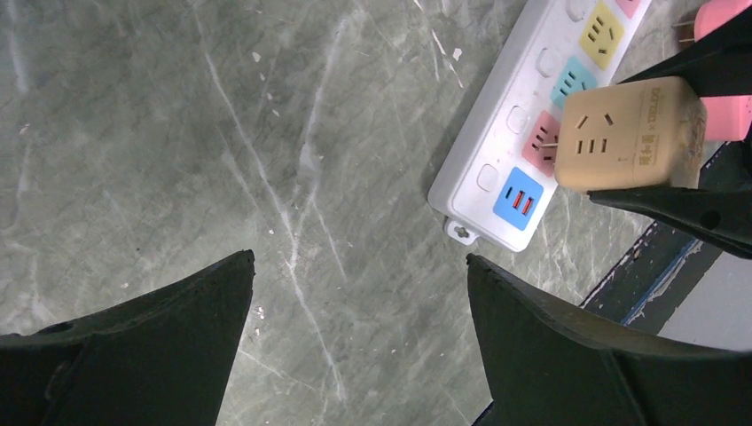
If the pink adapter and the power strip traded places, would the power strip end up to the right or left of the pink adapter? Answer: right
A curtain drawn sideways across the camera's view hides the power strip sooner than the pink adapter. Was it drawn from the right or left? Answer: left
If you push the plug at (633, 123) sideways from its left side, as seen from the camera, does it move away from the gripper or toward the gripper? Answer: away from the gripper
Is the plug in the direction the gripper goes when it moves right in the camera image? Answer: yes
